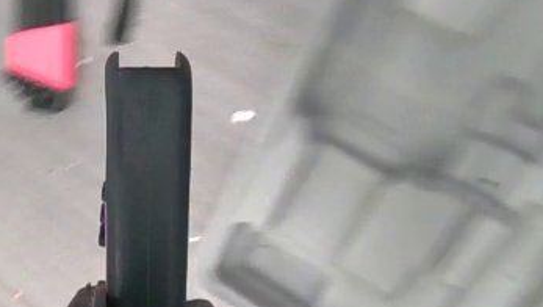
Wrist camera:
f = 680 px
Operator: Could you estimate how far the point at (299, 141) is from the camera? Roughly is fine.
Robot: In this image, the depth of the point at (299, 141) is roughly 27cm.
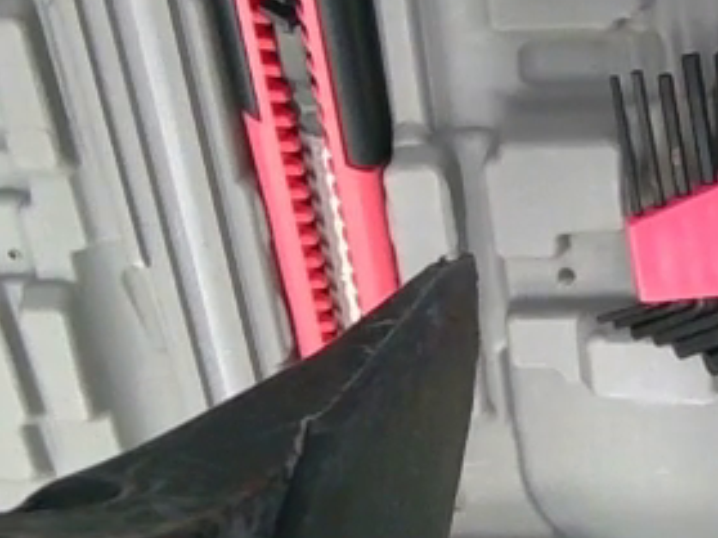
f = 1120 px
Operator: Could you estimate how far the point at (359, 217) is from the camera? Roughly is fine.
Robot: In this image, the depth of the point at (359, 217) is roughly 22cm.
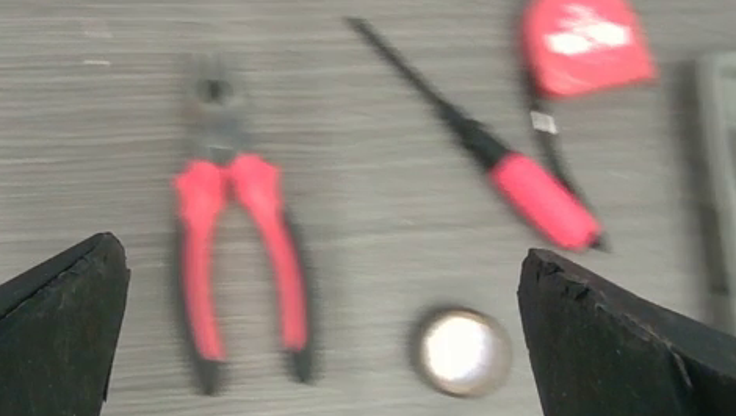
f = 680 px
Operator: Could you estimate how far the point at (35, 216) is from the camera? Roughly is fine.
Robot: In this image, the depth of the point at (35, 216) is roughly 31cm.
